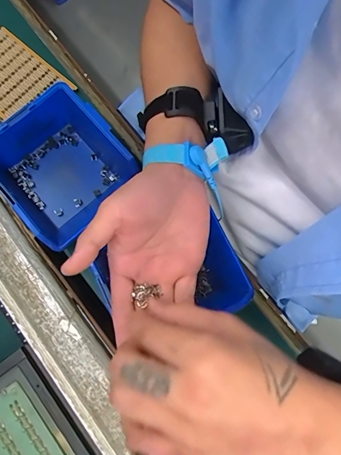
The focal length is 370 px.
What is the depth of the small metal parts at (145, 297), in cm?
31.1
